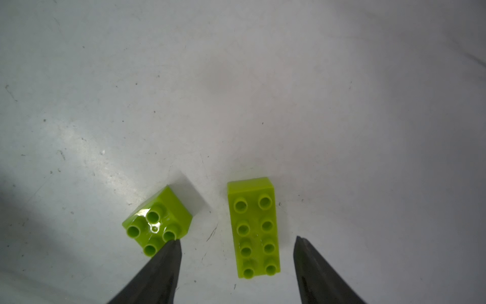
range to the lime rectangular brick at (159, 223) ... 11.5 cm.
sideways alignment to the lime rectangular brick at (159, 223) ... Left by 5.3 cm.
